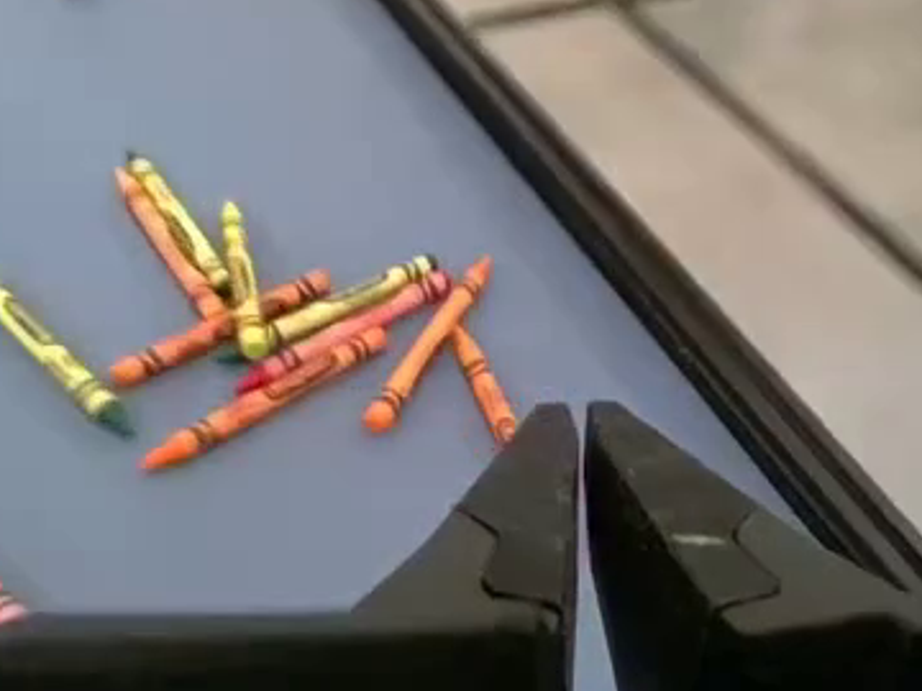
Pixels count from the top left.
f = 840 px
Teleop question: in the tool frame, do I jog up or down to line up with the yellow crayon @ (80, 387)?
Down
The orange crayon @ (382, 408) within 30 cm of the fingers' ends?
Yes
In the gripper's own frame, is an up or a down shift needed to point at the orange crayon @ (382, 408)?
Down
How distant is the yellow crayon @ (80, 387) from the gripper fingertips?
21.8 cm
